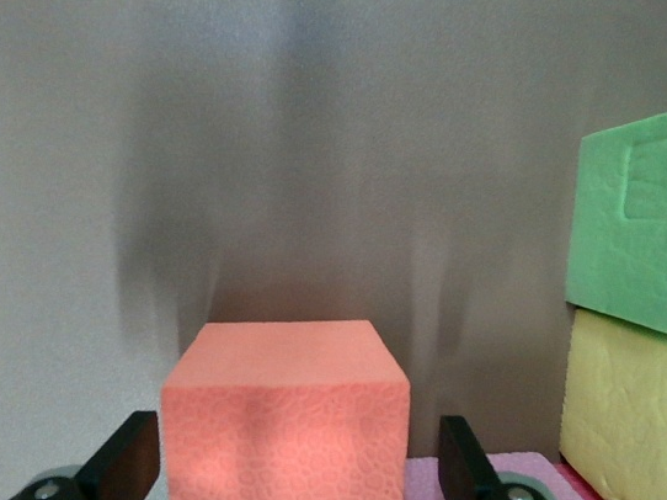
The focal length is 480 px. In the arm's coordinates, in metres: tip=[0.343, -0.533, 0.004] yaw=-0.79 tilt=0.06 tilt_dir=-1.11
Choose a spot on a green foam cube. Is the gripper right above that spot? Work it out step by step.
Green foam cube: at (644, 243)
Going straight down, the gripper lands at: (300, 440)
Error right in the image ≈ 0.101 m
Error up in the image ≈ 0.068 m
Image right, in the arm's axes = (cos(yaw), sin(yaw)) = (cos(-0.79), sin(-0.79)) = (0.704, -0.710)
Image up, in the arm's axes = (-sin(yaw), cos(yaw)) = (0.710, 0.704)
Move = error right × image right + error up × image up = 0.101 × (0.704, -0.710) + 0.068 × (0.710, 0.704) = (0.119, -0.024) m
Target = tip + move = (0.343, -0.533) + (0.119, -0.024) = (0.462, -0.557) m
Length of the move = √(0.119² + (-0.024)²) = 0.121 m
Lined up (within 0.02 m)? 0.121 ≥ 0.02, so no
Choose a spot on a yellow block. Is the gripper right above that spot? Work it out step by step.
Yellow block: at (641, 402)
Going straight down, the gripper lands at: (300, 440)
Error right in the image ≈ 0.102 m
Error up in the image ≈ 0.020 m
Image right, in the arm's axes = (cos(yaw), sin(yaw)) = (cos(-0.79), sin(-0.79)) = (0.704, -0.710)
Image up, in the arm's axes = (-sin(yaw), cos(yaw)) = (0.710, 0.704)
Move = error right × image right + error up × image up = 0.102 × (0.704, -0.710) + 0.020 × (0.710, 0.704) = (0.086, -0.058) m
Target = tip + move = (0.343, -0.533) + (0.086, -0.058) = (0.429, -0.591) m
Length of the move = √(0.086² + (-0.058)²) = 0.104 m
Lined up (within 0.02 m)? 0.104 ≥ 0.02, so no
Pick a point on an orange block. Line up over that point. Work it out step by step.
Orange block: at (286, 414)
Going straight down, the gripper lands at: (300, 440)
Error right in the image ≈ -0.002 m
Error up in the image ≈ 0.032 m
Image right, in the arm's axes = (cos(yaw), sin(yaw)) = (cos(-0.79), sin(-0.79)) = (0.704, -0.710)
Image up, in the arm's axes = (-sin(yaw), cos(yaw)) = (0.710, 0.704)
Move = error right × image right + error up × image up = -0.002 × (0.704, -0.710) + 0.032 × (0.710, 0.704) = (0.021, 0.024) m
Target = tip + move = (0.343, -0.533) + (0.021, 0.024) = (0.364, -0.509) m
Length of the move = √(0.021² + 0.024²) = 0.032 m
Lined up to begin with (within 0.02 m)? 0.032 ≥ 0.02, so no
